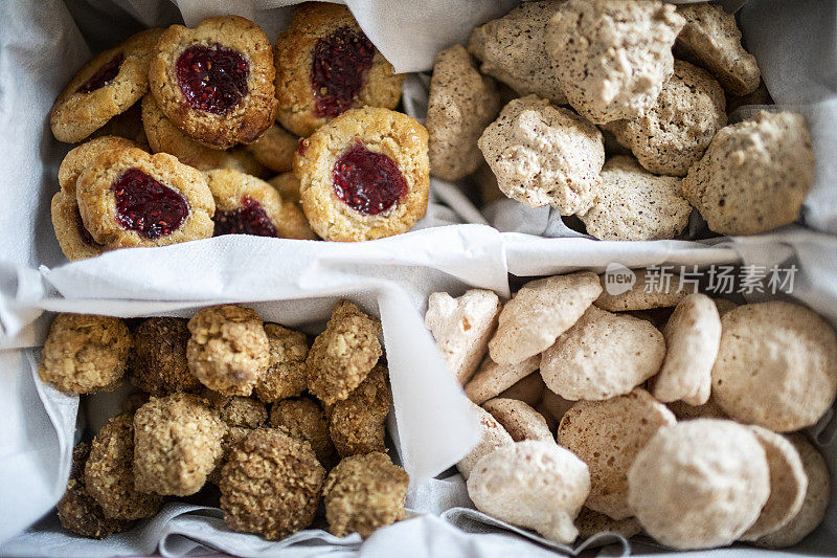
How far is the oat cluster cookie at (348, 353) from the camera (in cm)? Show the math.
Edges: (368, 315), (316, 397)
True span: about 3.7 cm
Span in the image = sqrt((368 - 316)^2 + (397 - 315)^2) = 97 px
Focal length: about 1140 px
Distance from the camera = focal length * true span / span in the image = 1140 * 3.7 / 97 = 43.5 cm
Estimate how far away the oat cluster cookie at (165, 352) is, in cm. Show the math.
Edges: (165, 317), (165, 396)
True span: about 3.1 cm
Span in the image = 396 - 317 = 79 px
Distance from the camera = focal length * true span / span in the image = 1140 * 3.1 / 79 = 44.7 cm
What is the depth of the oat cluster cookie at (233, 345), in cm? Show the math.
Edges: (227, 304), (227, 396)
True span: about 3.4 cm
Span in the image = 396 - 304 = 92 px
Distance from the camera = focal length * true span / span in the image = 1140 * 3.4 / 92 = 42.1 cm
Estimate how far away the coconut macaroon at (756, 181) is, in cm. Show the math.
Edges: (682, 180), (815, 180)
True span: about 4.9 cm
Span in the image = 815 - 682 = 133 px
Distance from the camera = focal length * true span / span in the image = 1140 * 4.9 / 133 = 42.0 cm
